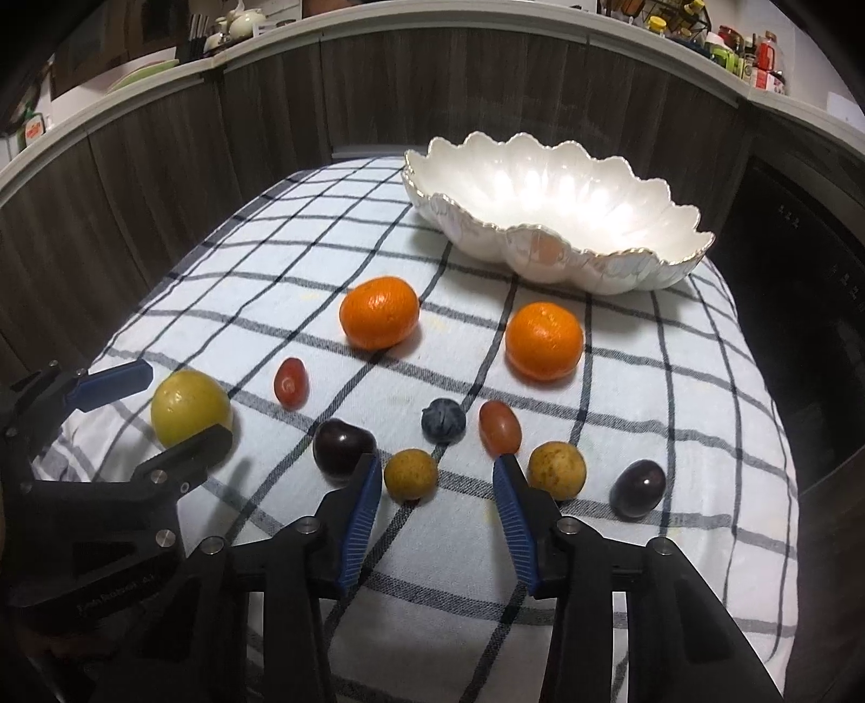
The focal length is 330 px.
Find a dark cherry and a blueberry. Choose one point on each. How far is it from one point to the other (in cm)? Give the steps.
Dark cherry: at (341, 446), depth ≈ 13.4 cm
Blueberry: at (444, 419), depth ≈ 15.3 cm
Difference across the image ≈ 4.4 cm
Depth difference = 15.3 − 13.4 = 1.9 cm
Total distance = √(difference across the image² + depth difference²) = √(4.4² + 1.9²) = 4.8 cm
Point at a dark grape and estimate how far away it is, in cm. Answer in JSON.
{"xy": [638, 487], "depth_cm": 12.2}
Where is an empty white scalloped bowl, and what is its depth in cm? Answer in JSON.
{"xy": [606, 270], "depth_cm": 17.6}
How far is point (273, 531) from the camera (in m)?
0.126
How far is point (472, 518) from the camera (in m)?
0.135
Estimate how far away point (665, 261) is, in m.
0.170
